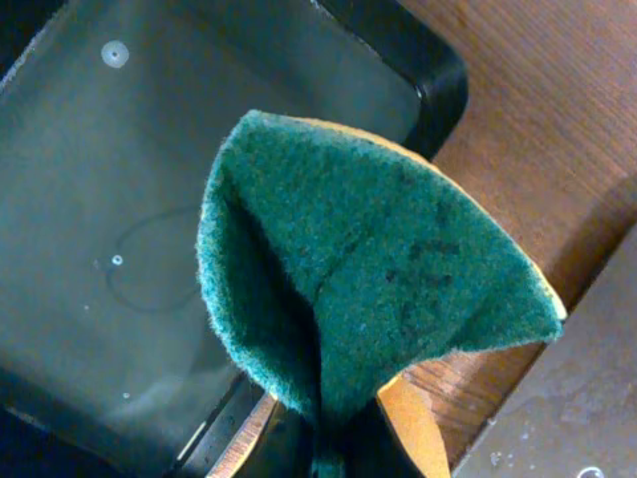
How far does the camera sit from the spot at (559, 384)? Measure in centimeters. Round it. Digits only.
26
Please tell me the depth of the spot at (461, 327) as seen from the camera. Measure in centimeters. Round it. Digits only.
8
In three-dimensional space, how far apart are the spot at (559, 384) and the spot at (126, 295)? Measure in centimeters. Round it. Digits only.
26
